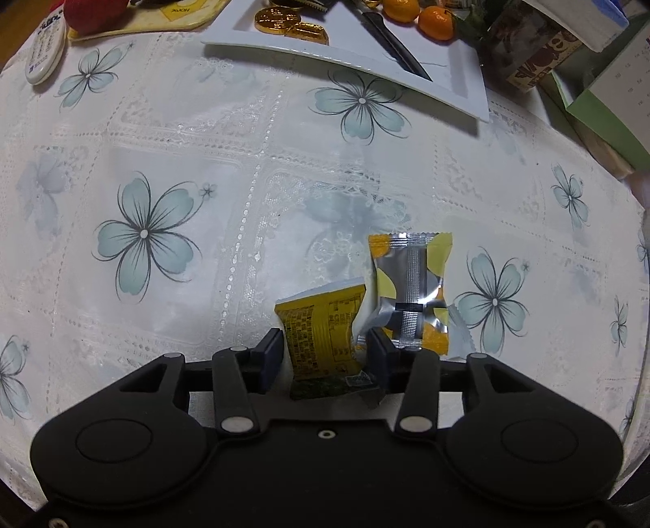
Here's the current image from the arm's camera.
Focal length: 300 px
**Question:** Which of the yellow packet @ (x=320, y=325) and the silver packet @ (x=410, y=284) is at the front, depth-wise?
(1) the silver packet
(2) the yellow packet
**Answer:** 2

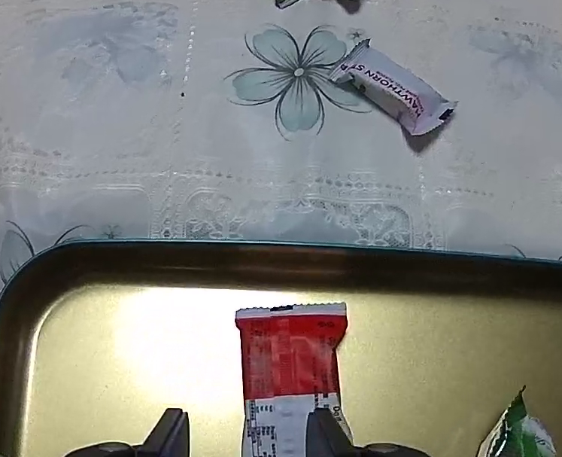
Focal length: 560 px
**Question:** Which of the red-and-white packet @ (x=290, y=380) and the white Hawthorn bar @ (x=396, y=90) is at the front, depth-wise?
(1) the white Hawthorn bar
(2) the red-and-white packet
**Answer:** 2

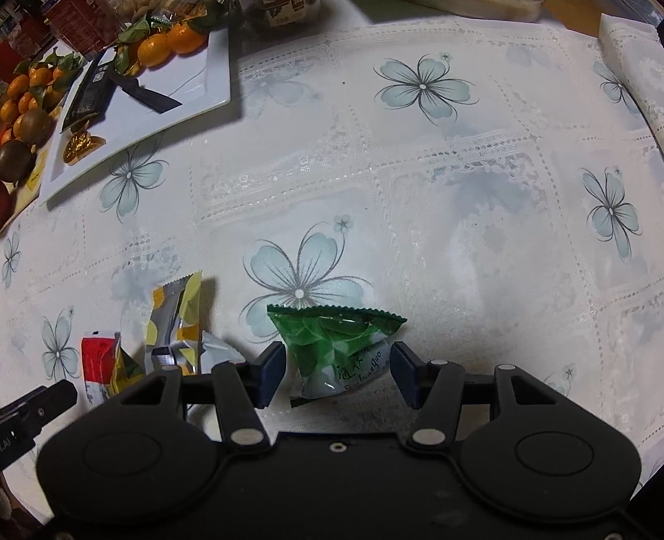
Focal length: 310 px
**Question:** Which of point (x=333, y=15) and the silver-yellow packet @ (x=176, y=326) is at the front, depth-wise?
(1) point (x=333, y=15)
(2) the silver-yellow packet @ (x=176, y=326)
**Answer:** 2

